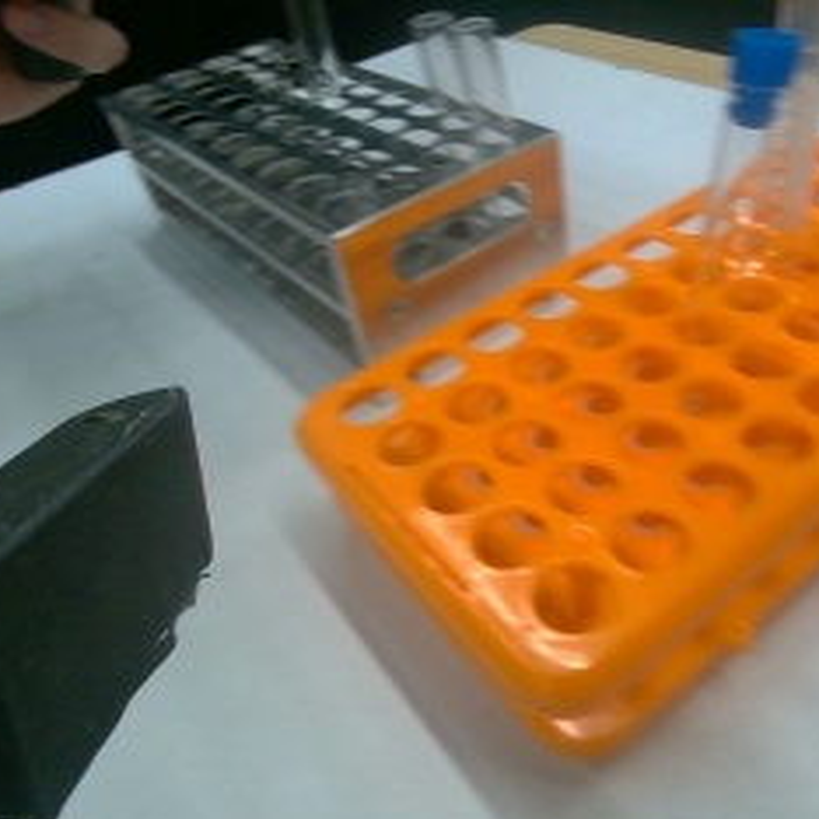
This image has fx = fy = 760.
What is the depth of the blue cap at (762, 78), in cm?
17.6
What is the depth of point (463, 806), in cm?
18.1
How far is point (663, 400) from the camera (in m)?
0.204
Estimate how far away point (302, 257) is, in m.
0.284
